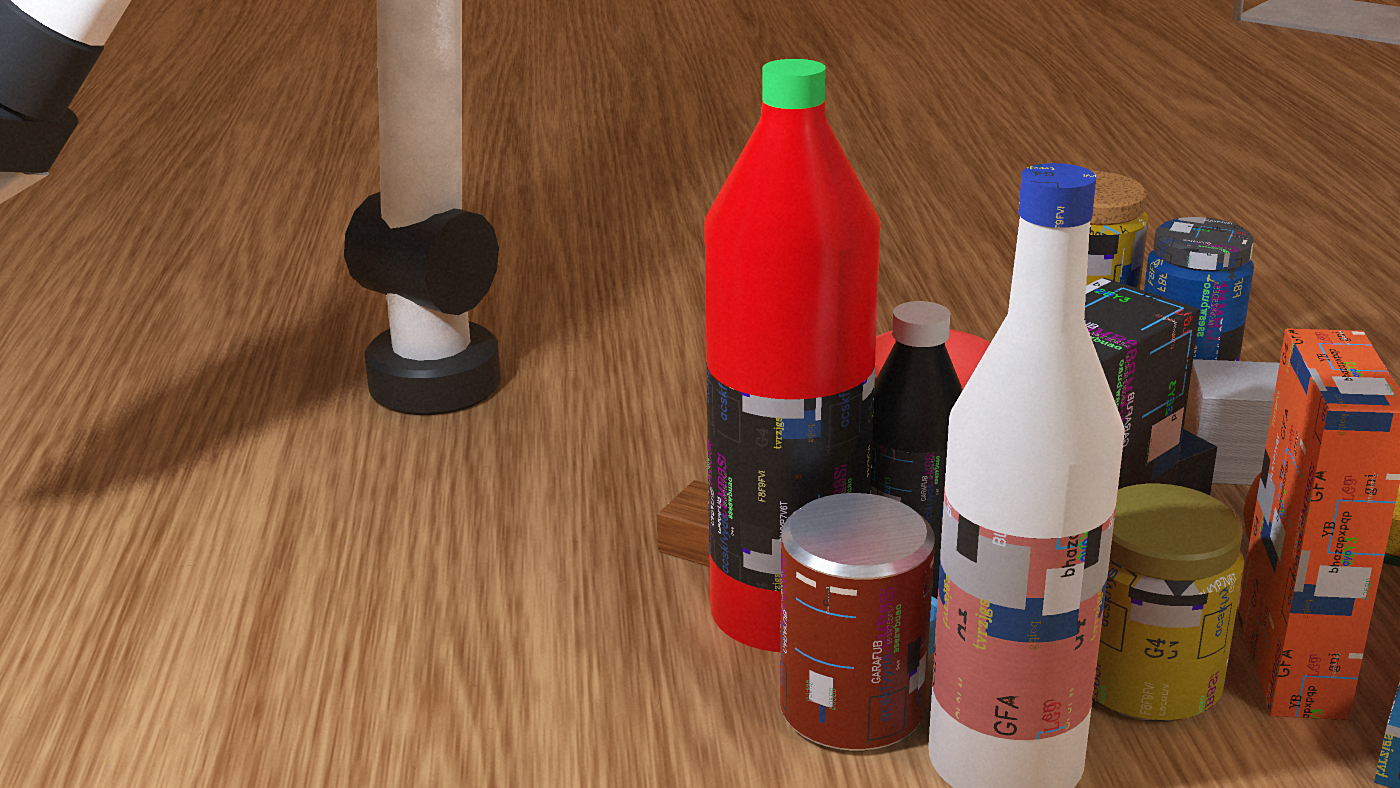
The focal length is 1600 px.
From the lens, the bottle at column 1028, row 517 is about 69cm away.
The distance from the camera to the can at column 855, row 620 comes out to 75cm.
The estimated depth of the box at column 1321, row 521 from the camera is 76cm.
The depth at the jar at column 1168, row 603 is 77cm.
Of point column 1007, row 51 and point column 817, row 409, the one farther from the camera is point column 1007, row 51.
